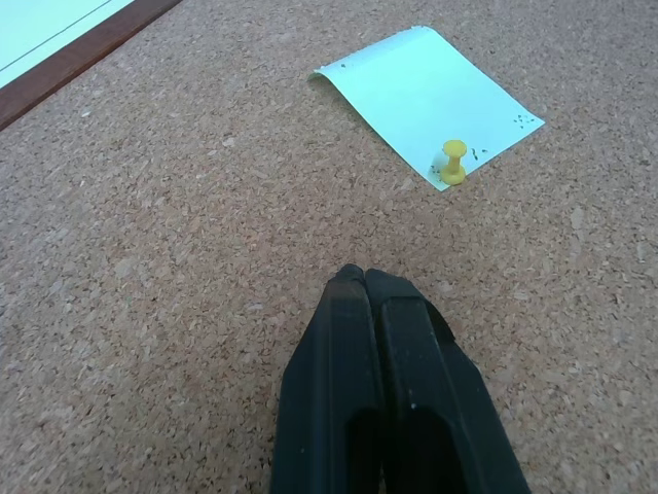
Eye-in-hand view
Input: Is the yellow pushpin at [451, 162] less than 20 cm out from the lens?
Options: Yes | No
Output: Yes
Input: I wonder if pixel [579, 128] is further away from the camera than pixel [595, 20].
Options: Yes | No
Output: No
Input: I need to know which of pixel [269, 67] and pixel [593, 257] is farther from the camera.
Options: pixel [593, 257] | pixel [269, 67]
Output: pixel [269, 67]
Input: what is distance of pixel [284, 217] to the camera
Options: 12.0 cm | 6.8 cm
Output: 12.0 cm
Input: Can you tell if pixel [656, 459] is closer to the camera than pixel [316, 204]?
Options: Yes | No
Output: Yes
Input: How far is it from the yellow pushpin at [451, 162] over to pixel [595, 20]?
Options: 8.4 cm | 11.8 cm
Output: 11.8 cm
